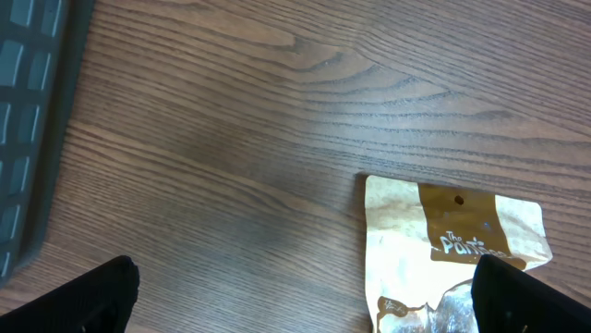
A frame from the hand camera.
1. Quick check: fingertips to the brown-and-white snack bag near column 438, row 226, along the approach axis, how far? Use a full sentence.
The forward offset of the brown-and-white snack bag from the gripper's fingertips along the approach axis is 12.6 centimeters.
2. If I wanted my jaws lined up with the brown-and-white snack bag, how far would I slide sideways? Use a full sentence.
The sideways correction needed to align the end effector with the brown-and-white snack bag is 11.5 centimeters right.
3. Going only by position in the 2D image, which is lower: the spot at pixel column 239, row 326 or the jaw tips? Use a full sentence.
The spot at pixel column 239, row 326 is lower in the 2D image.
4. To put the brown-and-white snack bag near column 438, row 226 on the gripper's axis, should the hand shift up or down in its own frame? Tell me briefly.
Go down.
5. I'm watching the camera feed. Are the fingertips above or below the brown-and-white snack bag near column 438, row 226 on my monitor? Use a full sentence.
The fingertips appear below the brown-and-white snack bag near column 438, row 226 in the photo.
